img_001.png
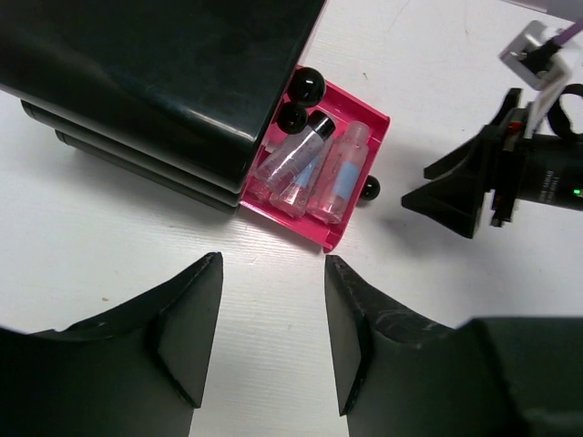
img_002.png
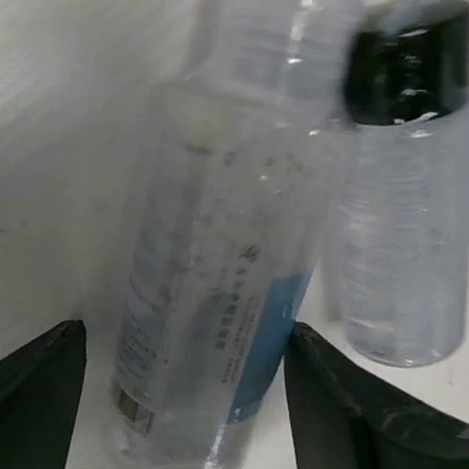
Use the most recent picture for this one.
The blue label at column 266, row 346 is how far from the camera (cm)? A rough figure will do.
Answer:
~13cm
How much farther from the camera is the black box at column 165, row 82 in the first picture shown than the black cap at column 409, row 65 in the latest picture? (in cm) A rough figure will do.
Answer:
13cm
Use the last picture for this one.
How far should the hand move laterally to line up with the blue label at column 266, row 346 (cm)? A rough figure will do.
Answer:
2cm right
